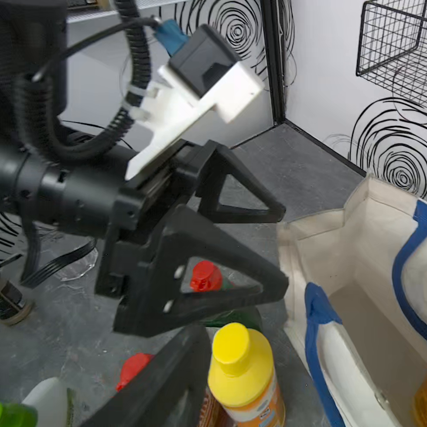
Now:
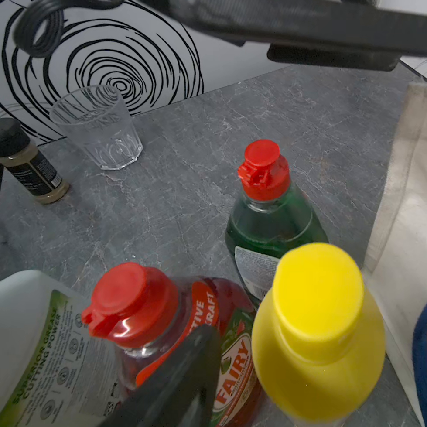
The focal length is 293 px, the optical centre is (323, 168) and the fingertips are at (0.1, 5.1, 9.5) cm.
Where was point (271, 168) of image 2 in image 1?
[209, 277]
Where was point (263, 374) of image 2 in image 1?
[215, 389]
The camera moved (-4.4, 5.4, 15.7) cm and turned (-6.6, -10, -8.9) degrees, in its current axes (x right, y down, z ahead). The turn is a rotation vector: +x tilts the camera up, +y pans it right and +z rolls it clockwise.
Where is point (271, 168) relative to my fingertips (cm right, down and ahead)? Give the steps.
Same point in image 1: (209, 277)
Lens distortion: small, but non-square pixels can throw off triangulation
Estimated depth ≈ 17.0 cm
Right of the camera = (x − centre x) × depth ÷ focal length = (271 − 323) × 17.0 ÷ 293 = -3.0 cm
Down from the camera = (y − centre y) × depth ÷ focal length = (168 − 168) × 17.0 ÷ 293 = 0.0 cm
Offset = (right, down, depth) − fingertips = (-3.0, 0.0, 17.0) − (0.1, 5.1, 9.5) = (-3.1, -5.1, 7.5) cm
If I closed now, would that point be between the fingertips? no
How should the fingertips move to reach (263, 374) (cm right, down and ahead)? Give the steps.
Same point in image 1: (215, 389)
Lens distortion: small, but non-square pixels can throw off triangulation
Estimated depth ≈ 10.8 cm
Right of the camera ≈ -2.2 cm
Down from the camera ≈ 7.1 cm
Offset = (right, down, depth) − fingertips = (-2.2, 7.1, 10.8) − (0.1, 5.1, 9.5) = (-2.3, 2.0, 1.3) cm
If I closed now, would that point be between the fingertips? no
